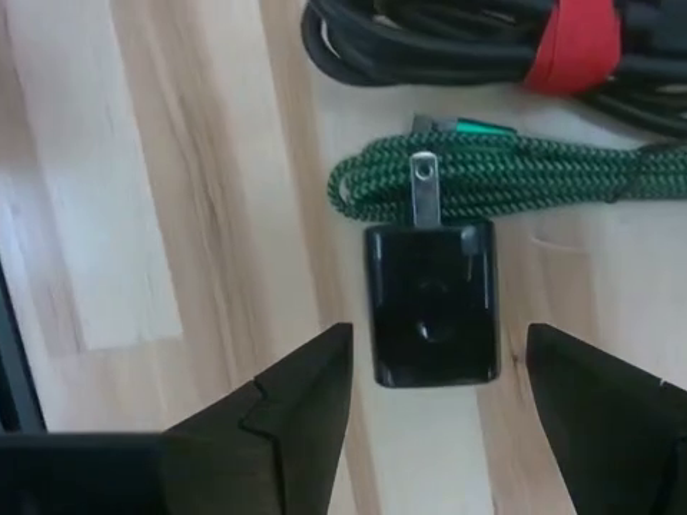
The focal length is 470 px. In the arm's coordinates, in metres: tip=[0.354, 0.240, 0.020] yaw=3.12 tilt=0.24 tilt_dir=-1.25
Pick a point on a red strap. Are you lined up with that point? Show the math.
Red strap: pixel (578, 52)
Going straight down, the gripper lands at: (443, 340)
Gap right in the picture: about 0.030 m
Gap up in the picture: about 0.066 m
Picture right, in the arm's axes = (cos(yaw), sin(yaw)) = (cos(3.12), sin(3.12)) = (-1.000, 0.022)
Picture up, in the arm's axes = (-sin(yaw), cos(yaw)) = (-0.022, -1.000)
Move = gap right * picture right + gap up * picture up = 0.030 * (-1.000, 0.022) + 0.066 * (-0.022, -1.000) = (-0.031, -0.065) m
Goal = tip + move = (0.354, 0.240) + (-0.031, -0.065) = (0.323, 0.175) m
Length of the move = sqrt((-0.031)^2 + (-0.065)^2) = 0.072 m
Lined up (within 0.02 m)? 0.072 >= 0.02, so no
